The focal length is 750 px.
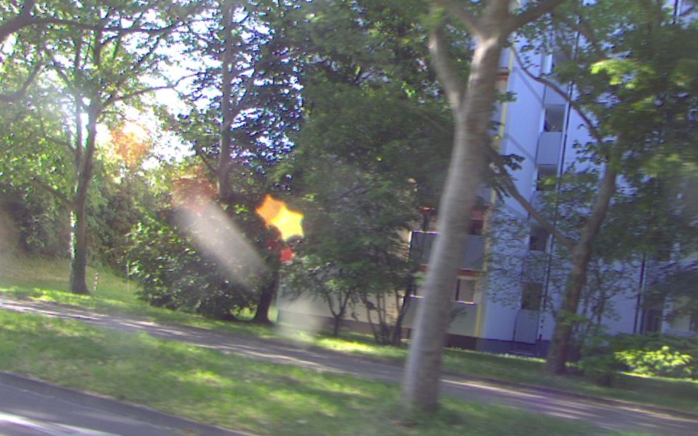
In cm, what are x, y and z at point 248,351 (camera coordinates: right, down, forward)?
(-229, 294, 1713)

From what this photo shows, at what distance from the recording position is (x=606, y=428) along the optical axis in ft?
34.0

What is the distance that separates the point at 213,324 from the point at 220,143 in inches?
253

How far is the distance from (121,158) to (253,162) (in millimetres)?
14555

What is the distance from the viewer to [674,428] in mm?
11778

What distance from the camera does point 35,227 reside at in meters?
45.8

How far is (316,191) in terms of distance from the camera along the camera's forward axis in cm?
2267

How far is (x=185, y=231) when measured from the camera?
25.7 metres

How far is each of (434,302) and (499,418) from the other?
2.21 metres

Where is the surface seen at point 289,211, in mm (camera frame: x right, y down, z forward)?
(-1770, -142, 23170)

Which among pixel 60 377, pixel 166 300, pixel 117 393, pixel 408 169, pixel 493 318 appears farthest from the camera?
pixel 493 318

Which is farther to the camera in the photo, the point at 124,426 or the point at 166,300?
the point at 166,300

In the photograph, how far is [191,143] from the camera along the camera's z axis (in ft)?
82.3

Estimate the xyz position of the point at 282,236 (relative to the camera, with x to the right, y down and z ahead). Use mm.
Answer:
(-2042, 564, 23654)

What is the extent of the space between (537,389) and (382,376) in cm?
327

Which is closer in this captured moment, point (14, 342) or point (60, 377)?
point (60, 377)

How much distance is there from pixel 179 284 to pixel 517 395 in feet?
50.2

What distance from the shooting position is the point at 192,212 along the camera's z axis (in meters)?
26.4

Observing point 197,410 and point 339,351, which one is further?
point 339,351

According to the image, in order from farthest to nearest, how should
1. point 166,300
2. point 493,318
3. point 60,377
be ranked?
point 493,318, point 166,300, point 60,377

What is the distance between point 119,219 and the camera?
52546 millimetres

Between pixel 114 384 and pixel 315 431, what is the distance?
12.0 feet

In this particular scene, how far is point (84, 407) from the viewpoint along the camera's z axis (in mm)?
9925
